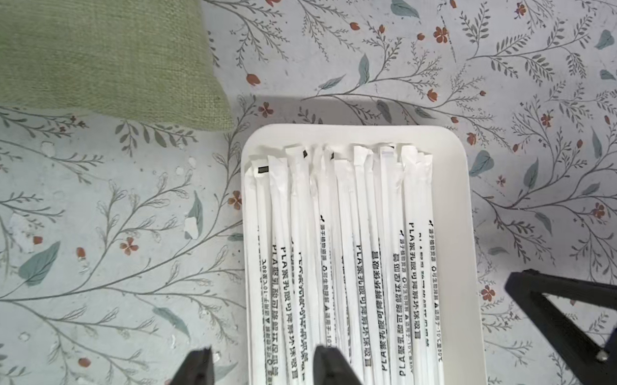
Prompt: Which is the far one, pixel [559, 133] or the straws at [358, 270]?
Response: Pixel [559, 133]

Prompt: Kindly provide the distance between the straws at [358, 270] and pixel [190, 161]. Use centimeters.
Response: 15.4cm

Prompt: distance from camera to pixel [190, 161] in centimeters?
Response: 24.4cm

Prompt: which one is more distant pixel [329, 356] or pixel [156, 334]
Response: Pixel [156, 334]

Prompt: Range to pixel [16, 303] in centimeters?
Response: 20.3cm

